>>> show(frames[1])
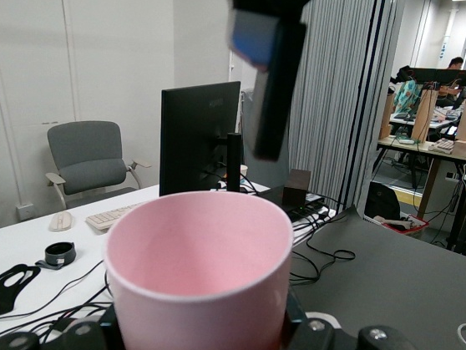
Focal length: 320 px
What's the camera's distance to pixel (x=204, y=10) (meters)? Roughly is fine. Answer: Somewhere near 2.3 meters.
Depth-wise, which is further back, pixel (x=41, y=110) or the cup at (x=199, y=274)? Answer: Pixel (x=41, y=110) is further away.
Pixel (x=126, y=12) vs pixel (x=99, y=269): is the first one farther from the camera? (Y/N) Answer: Y.
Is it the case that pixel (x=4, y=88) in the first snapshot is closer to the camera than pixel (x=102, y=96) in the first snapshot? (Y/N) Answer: Y.
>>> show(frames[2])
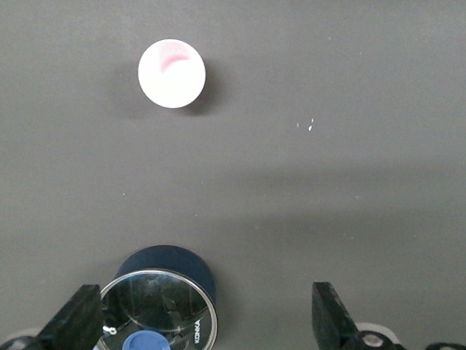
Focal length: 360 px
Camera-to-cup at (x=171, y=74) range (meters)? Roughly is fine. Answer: Looks like 0.5 meters.
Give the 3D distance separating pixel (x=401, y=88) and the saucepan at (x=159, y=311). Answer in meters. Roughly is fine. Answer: Straight line: 0.5 meters.
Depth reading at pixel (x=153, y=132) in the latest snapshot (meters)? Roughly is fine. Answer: The camera is 0.5 meters from pixel (x=153, y=132) in the latest snapshot.
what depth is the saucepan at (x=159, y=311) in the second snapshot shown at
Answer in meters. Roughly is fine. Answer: It's 0.5 meters away.
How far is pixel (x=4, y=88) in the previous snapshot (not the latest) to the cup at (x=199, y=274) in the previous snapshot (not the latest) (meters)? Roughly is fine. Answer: ~2.1 meters
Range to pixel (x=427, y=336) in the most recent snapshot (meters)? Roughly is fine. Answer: 0.6 meters or so.
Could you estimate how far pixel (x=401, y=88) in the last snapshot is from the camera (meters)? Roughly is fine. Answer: That's 0.5 meters.
